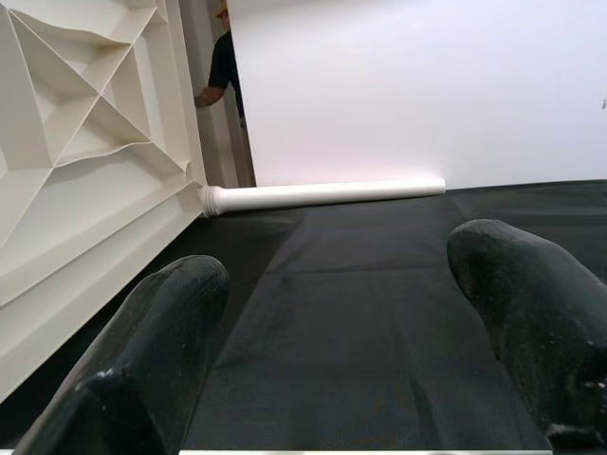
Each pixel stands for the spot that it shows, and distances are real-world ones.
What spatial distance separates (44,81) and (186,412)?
29.2 cm

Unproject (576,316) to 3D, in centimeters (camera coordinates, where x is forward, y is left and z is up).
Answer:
(6.0, -4.3, -1.5)

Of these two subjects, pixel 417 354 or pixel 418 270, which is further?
pixel 418 270

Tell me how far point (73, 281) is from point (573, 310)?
1.041 feet

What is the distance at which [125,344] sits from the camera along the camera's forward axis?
0.062 m

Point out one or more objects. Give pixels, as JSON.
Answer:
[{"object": "person", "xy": [223, 71]}]

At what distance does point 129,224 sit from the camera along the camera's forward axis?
376mm

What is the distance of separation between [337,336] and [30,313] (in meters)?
0.207

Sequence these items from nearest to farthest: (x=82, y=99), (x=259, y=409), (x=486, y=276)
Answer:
(x=486, y=276), (x=259, y=409), (x=82, y=99)

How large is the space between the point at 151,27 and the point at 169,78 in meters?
0.061

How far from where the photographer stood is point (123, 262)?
359 mm

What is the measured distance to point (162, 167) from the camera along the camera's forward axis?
1.501 feet

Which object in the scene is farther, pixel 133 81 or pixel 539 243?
pixel 133 81

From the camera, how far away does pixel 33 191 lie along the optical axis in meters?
0.246

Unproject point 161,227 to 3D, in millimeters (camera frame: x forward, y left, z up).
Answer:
(450, 166, -4)

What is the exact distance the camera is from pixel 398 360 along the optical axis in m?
0.249

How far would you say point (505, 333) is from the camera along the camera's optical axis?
0.249 ft

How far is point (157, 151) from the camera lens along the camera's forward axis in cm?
43.3
